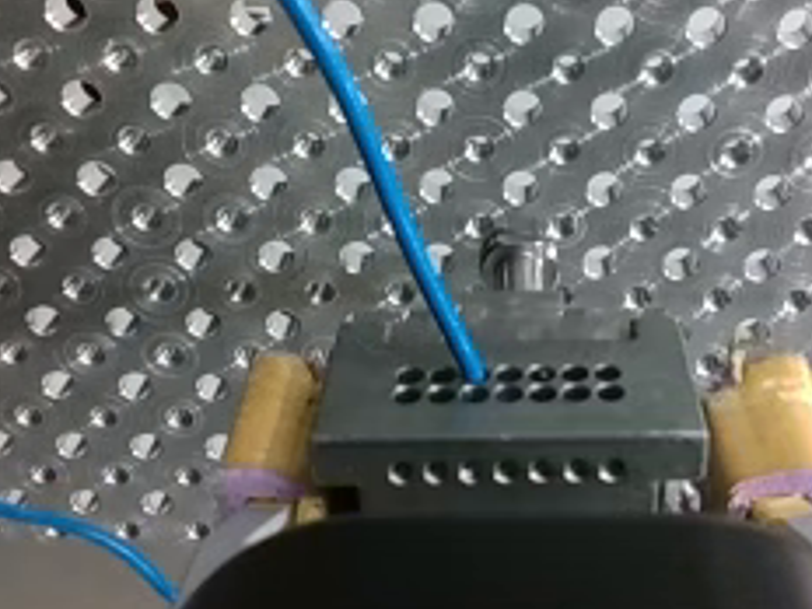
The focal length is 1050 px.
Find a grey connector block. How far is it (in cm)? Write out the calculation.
Location: (509, 404)
Endpoints: (323, 402), (698, 402)
Size in pixels = 698 - 323 = 375 px
True size ≈ 4.4 cm
Distance = focal length * true size / size in pixels = 1050 * 4.4 / 375 = 12.3 cm
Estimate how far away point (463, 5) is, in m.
0.230
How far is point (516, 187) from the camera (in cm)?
25.1
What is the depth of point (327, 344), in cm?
27.4
